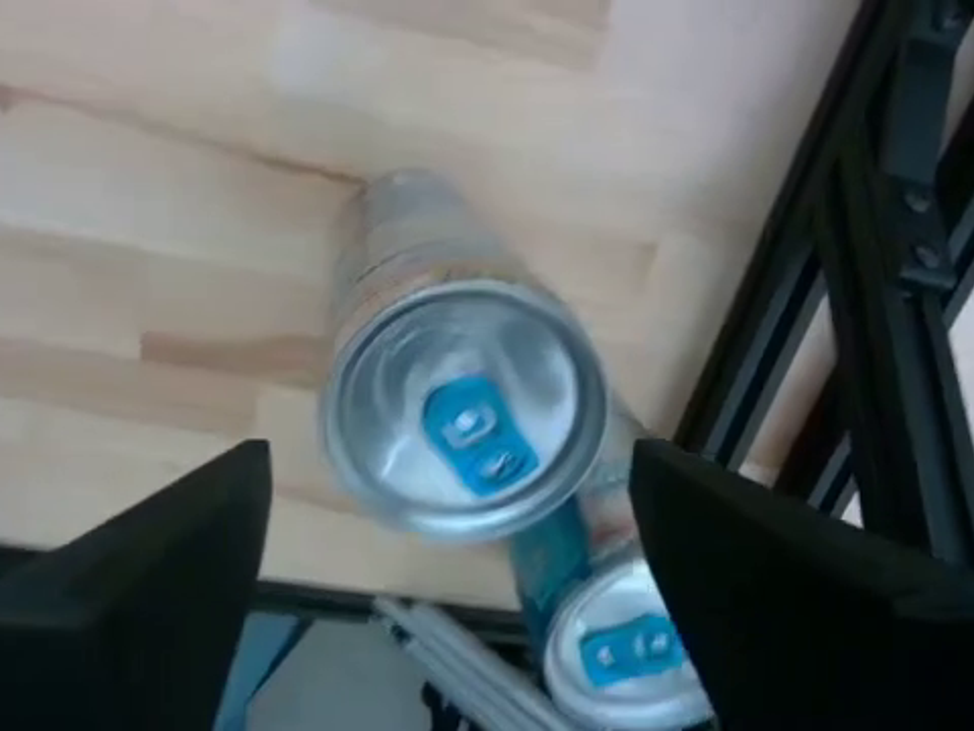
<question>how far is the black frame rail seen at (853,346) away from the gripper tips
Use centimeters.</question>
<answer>14.8</answer>
